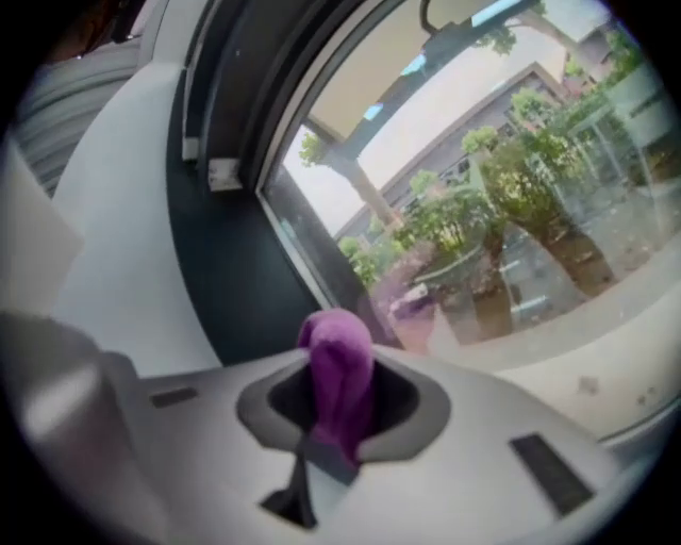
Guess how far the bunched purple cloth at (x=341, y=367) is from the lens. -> 0.075 m.
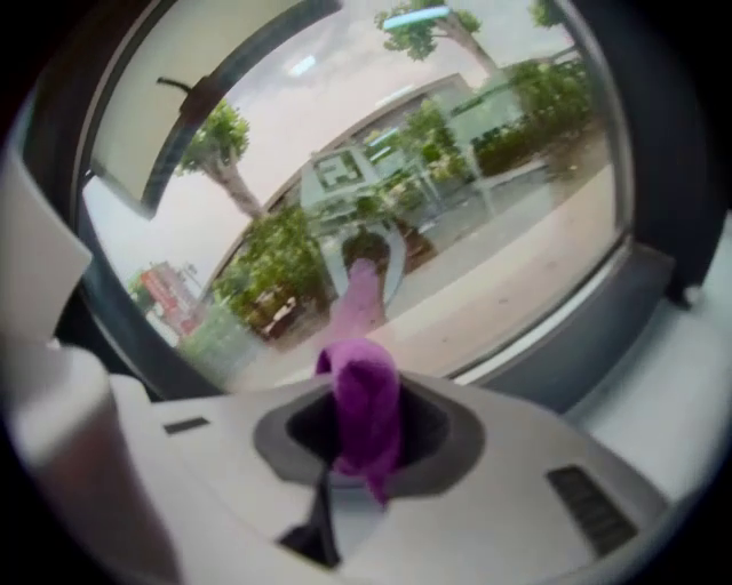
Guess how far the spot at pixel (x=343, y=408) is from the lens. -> 0.071 m.
